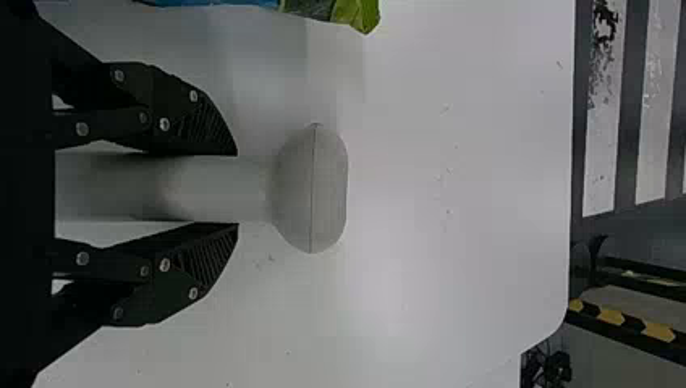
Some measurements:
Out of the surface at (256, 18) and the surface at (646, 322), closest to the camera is the surface at (256, 18).
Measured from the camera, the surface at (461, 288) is 33 centimeters away.
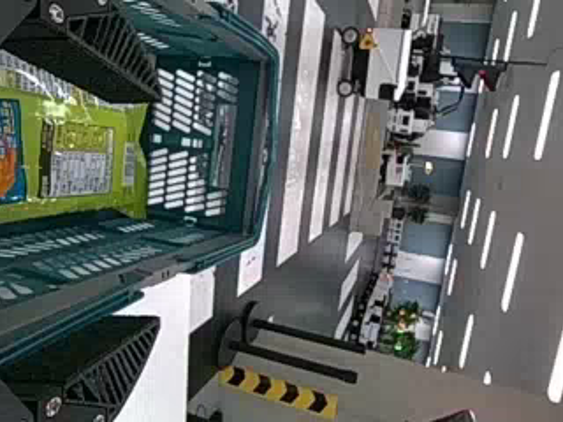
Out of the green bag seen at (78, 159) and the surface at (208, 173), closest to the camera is the green bag seen at (78, 159).
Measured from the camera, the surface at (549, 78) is 548 centimeters away.
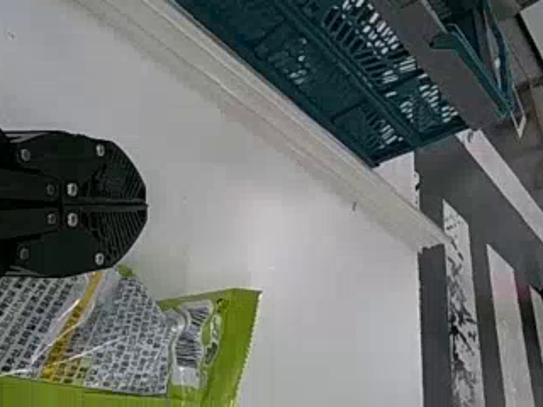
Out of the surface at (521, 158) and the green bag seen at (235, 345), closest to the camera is the green bag seen at (235, 345).
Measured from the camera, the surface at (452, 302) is 226 centimeters away.
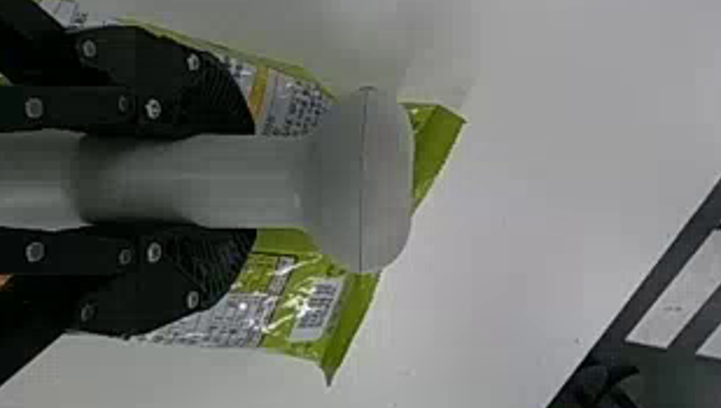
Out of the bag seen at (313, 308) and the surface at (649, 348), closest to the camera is the bag seen at (313, 308).
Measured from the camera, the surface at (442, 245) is 34 centimeters away.
